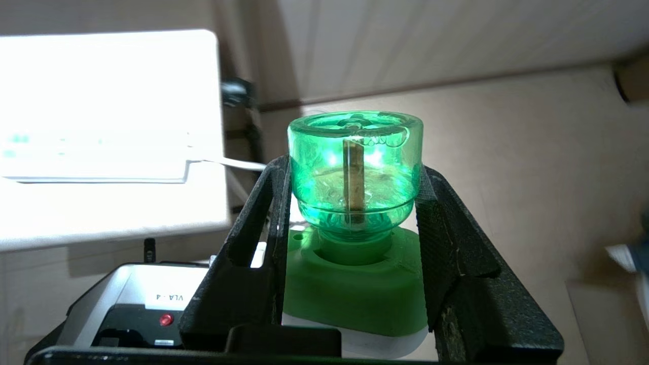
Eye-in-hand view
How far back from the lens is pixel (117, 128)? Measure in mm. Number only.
334

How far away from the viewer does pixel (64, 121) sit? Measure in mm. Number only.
333

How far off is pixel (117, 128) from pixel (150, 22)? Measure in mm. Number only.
131

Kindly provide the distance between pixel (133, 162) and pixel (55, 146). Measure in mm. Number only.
83

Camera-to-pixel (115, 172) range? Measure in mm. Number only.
320

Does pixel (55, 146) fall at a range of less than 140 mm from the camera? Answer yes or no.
no

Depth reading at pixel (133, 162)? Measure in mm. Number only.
322

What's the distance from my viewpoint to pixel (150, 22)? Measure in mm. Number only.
366

